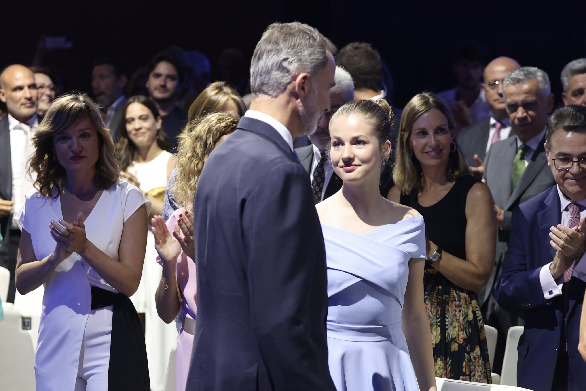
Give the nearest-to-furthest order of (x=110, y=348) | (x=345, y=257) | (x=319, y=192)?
(x=345, y=257), (x=110, y=348), (x=319, y=192)

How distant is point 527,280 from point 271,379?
2.75 m

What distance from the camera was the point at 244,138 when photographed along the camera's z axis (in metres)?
3.08

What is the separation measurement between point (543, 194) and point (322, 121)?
4.33 feet

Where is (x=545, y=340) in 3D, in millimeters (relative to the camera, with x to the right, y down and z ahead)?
(1024, 586, 5309)

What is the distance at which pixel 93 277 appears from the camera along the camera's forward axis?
16.8ft

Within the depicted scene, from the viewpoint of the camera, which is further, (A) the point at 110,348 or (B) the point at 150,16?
(B) the point at 150,16

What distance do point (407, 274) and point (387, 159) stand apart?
92.0 inches

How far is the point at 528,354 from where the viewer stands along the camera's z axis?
5.37m

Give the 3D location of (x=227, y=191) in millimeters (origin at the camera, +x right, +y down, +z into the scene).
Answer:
(-146, -9, 2939)

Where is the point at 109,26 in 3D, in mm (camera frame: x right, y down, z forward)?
(-2093, -1928, 14922)

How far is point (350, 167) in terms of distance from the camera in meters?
4.27

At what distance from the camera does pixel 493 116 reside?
970 cm

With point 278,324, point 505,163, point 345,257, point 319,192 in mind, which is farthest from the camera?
point 505,163

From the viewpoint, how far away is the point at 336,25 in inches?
518

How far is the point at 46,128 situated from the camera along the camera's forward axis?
17.4ft

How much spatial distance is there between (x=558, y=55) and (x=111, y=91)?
4.10 metres

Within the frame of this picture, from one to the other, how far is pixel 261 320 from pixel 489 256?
310 cm

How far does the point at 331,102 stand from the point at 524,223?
4.62 feet

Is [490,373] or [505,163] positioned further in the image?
[505,163]

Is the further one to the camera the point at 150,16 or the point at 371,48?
the point at 150,16

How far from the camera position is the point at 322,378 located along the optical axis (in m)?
2.93

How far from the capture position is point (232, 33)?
15000mm
